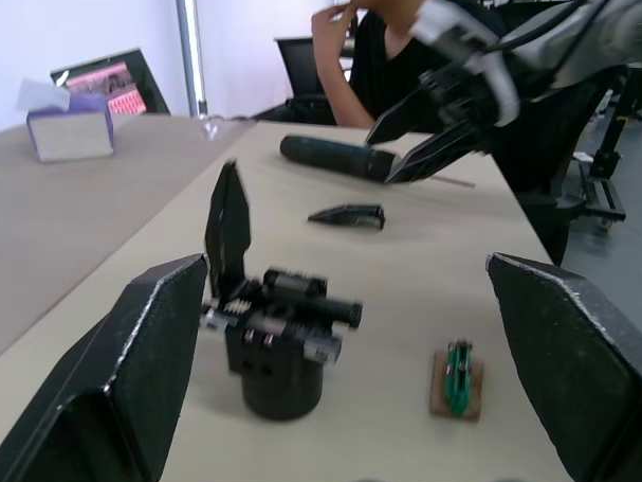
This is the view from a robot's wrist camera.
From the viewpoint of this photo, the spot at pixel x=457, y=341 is 11 inches away.
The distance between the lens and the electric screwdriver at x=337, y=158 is 21 inches.
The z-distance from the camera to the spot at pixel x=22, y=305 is 12 inches.
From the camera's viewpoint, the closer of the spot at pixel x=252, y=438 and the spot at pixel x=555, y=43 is the spot at pixel x=252, y=438.
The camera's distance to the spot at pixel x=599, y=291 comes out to 3 inches.
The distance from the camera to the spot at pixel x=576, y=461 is 3 inches.
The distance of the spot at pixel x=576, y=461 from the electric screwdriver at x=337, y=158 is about 19 inches.
